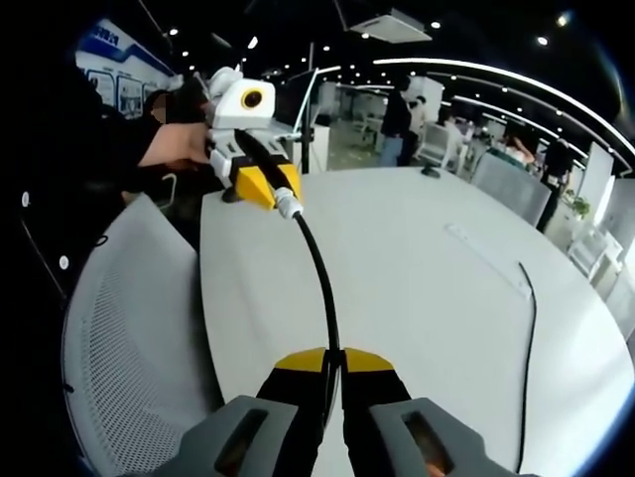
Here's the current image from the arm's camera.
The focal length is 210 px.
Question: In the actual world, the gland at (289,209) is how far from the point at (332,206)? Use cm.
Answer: 37.8 centimeters

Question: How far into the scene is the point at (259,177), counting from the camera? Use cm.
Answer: 17.9 centimeters

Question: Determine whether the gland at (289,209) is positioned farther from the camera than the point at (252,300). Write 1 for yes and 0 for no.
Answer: 0

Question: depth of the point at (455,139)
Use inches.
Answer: 87.5 inches

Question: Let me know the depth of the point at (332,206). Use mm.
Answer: 542 millimeters

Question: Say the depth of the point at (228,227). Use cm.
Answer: 44.7 centimeters

